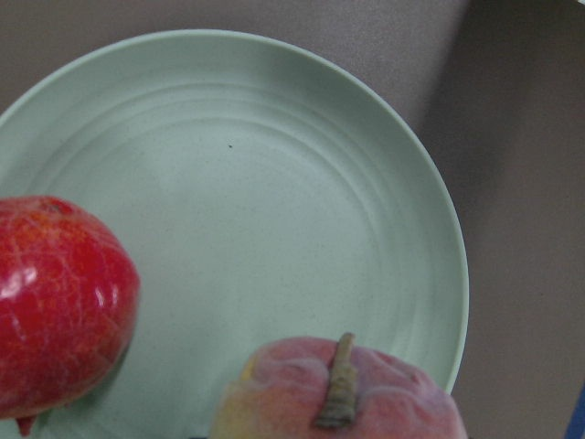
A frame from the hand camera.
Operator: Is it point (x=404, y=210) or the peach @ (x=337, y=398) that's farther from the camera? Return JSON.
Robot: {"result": "point (x=404, y=210)"}
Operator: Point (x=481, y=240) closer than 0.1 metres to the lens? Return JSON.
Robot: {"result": false}
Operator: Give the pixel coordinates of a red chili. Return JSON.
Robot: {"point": null}
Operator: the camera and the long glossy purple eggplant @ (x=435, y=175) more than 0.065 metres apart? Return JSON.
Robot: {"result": null}
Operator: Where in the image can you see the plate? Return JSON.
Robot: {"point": [275, 182]}
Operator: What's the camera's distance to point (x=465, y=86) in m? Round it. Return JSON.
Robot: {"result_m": 0.22}
